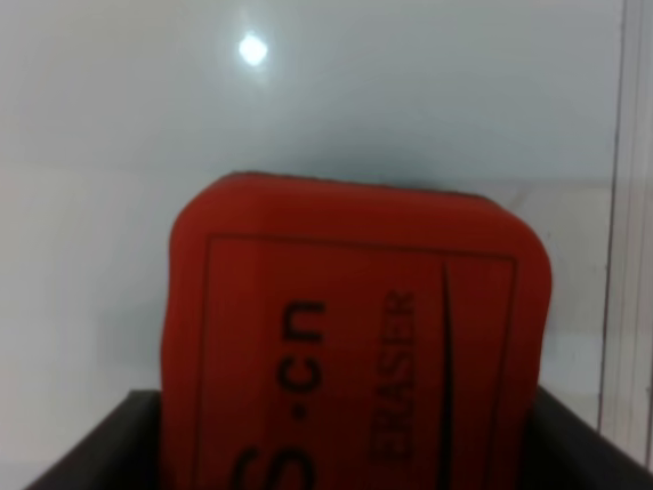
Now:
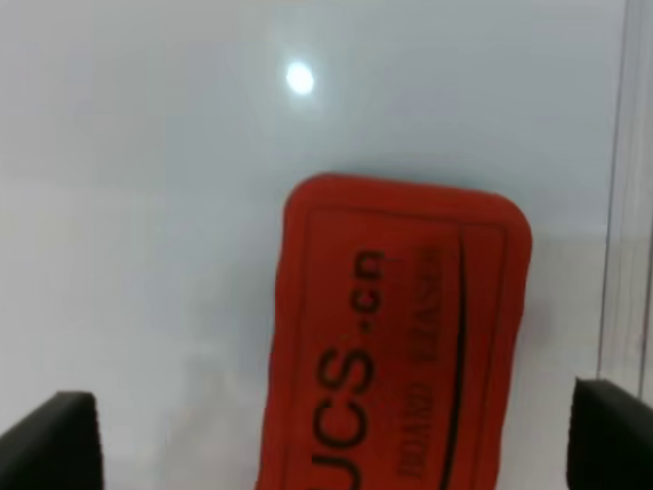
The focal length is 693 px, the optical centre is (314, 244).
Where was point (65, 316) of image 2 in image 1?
out of view
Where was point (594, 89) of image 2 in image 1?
[591, 99]
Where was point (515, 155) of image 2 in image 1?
[497, 180]
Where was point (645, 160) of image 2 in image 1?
[651, 184]
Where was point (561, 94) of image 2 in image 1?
[551, 105]
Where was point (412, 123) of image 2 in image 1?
[372, 143]
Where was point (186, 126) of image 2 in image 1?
[87, 148]
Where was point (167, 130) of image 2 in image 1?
[62, 154]
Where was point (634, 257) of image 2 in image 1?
[637, 299]
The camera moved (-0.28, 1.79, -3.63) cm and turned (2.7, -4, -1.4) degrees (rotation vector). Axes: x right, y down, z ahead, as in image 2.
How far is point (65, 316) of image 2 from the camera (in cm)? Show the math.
In image 1: out of view, so can't triangulate
Estimated depth ≈ 19.9 cm
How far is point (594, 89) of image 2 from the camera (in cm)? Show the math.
In image 1: (591, 99)
Lens distortion: small
With the camera's turn undone = (591, 99) rotated by (-2.7, 4, 1.4) degrees = (649, 136)
Shift in x = 649 − 594 = 55 px
Pixels from centre = 649 − 314 = 335 px
Depth = (focal length × move right − pixels from centre × move ahead) / shift = (693 × (-0.28) − 335 × (-3.63)) / 55 = (-194.04 − (-1216.05)) / 55 = 1022.01 / 55 = 18.6 cm
